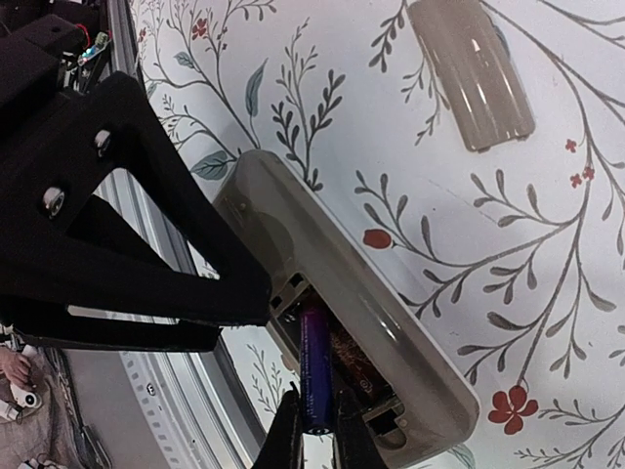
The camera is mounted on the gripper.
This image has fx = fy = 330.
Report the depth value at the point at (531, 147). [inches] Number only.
3.3
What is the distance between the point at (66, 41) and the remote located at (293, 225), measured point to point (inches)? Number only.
3.5
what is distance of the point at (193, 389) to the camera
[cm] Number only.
18.5
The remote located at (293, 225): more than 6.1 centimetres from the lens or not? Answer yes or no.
Yes.
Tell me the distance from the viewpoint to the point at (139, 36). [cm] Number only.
22.0
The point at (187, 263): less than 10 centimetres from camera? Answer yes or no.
No.
